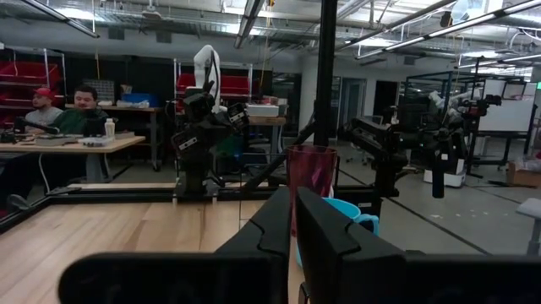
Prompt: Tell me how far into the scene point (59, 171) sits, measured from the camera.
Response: About 92.0 inches.

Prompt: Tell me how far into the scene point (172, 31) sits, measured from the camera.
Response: About 182.5 inches.

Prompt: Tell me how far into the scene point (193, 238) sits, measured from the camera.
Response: About 21.9 inches.

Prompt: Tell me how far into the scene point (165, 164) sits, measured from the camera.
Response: About 171.3 inches.

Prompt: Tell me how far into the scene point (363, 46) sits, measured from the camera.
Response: About 191.8 inches.

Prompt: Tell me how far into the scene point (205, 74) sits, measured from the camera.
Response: About 99.5 inches.

